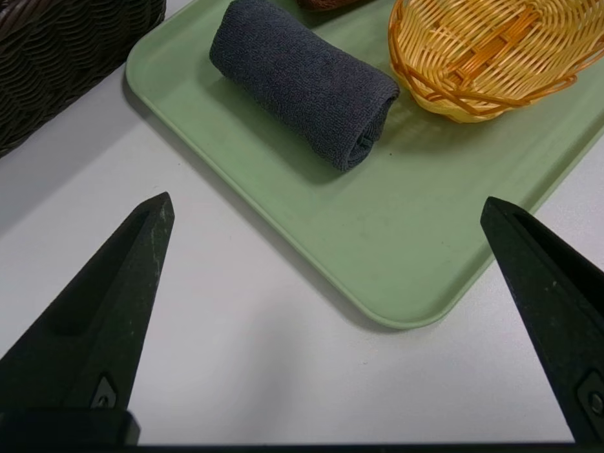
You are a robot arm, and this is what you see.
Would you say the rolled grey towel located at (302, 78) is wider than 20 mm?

Yes

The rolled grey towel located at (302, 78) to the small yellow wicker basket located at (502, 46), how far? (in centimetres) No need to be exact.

Approximately 14 cm.

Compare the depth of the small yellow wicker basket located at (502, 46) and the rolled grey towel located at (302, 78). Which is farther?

The more distant is the small yellow wicker basket.

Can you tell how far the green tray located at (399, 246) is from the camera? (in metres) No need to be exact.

Roughly 0.24 m.

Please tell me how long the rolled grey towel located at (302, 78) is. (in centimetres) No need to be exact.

Probably 12 cm.

